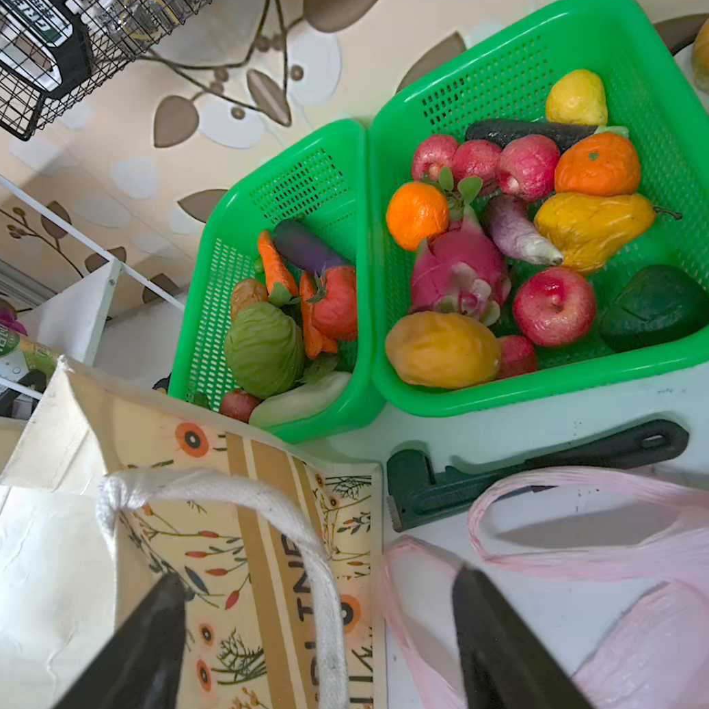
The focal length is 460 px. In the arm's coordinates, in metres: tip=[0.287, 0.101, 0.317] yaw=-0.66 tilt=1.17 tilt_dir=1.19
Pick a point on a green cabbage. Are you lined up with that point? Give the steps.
Green cabbage: at (265, 340)
Spot straight below the gripper: (566, 658)
Error right in the picture ≈ -0.198 m
Error up in the picture ≈ 0.262 m
Picture right, in the arm's axes = (cos(yaw), sin(yaw)) = (cos(-0.66), sin(-0.66)) = (0.790, -0.613)
Picture up, in the arm's axes = (-sin(yaw), cos(yaw)) = (0.613, 0.790)
Move = error right × picture right + error up × picture up = -0.198 × (0.790, -0.613) + 0.262 × (0.613, 0.790) = (0.004, 0.328) m
Target = tip + move = (0.287, 0.101) + (0.004, 0.328) = (0.291, 0.429) m
Length of the move = √(0.004² + 0.328²) = 0.328 m
Lined up (within 0.02 m)? 0.328 ≥ 0.02, so no
